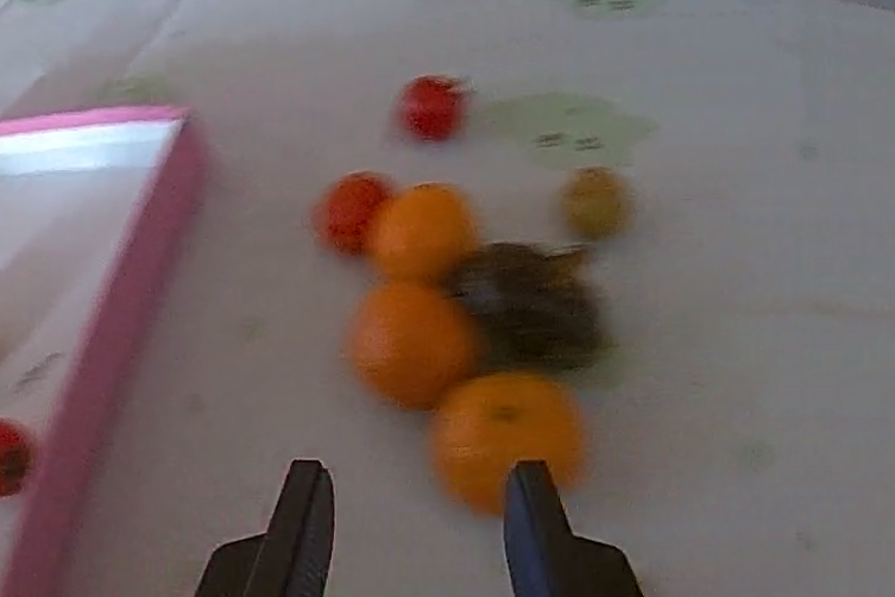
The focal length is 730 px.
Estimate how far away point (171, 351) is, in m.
0.254
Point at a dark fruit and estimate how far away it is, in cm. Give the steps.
Pixel: (535, 308)
Endpoints: (474, 327), (592, 289)
Span in pixels = √((592 - 474)² + (327 - 289)²) = 124 px
Actual span ≈ 3.6 cm
Distance = focal length · actual span / span in pixels = 730 · 3.6 / 124 = 21.2 cm
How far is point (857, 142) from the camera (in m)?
0.256
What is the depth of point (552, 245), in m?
0.254
